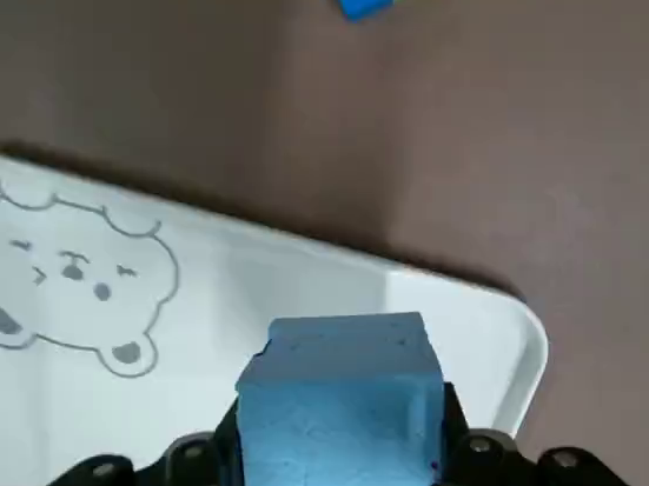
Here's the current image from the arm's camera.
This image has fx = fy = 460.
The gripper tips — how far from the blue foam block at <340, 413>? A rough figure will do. 39 millimeters
